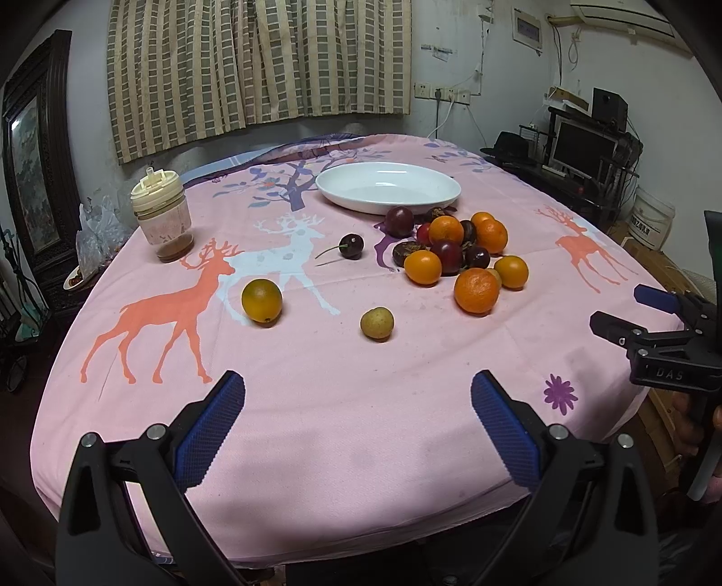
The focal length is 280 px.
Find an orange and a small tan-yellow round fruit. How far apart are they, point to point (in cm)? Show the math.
Orange: at (474, 287), depth ≈ 24.0 cm
Small tan-yellow round fruit: at (261, 299), depth ≈ 23.2 cm
Offset across the image ≈ 19.2 cm
Depth offset = 24.0 - 23.2 = 0.8 cm
Total distance = sqrt(offset across the image^2 + depth offset^2) = sqrt(19.2^2 + 0.8^2) = 19.2 cm
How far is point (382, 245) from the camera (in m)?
0.35
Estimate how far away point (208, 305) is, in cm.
26.5
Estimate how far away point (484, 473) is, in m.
0.13
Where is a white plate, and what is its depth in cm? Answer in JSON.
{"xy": [369, 188], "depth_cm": 50.0}
